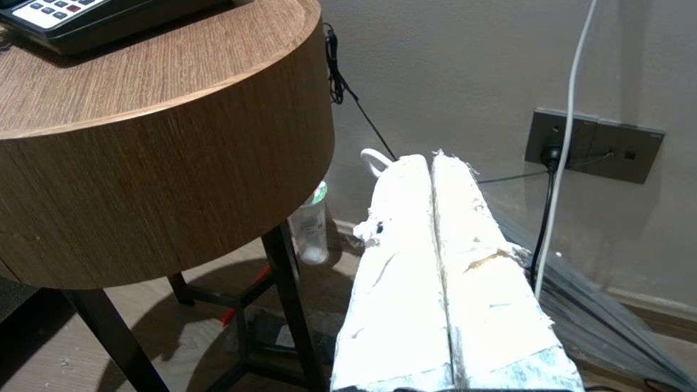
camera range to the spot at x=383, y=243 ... 9.4 cm
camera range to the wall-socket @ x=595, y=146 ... 61.9 cm
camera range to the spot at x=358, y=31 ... 67.1 cm
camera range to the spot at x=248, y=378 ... 79.8 cm
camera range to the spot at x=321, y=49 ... 44.0 cm
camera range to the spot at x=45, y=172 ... 32.5 cm
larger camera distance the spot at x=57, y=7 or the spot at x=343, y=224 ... The spot at x=343, y=224
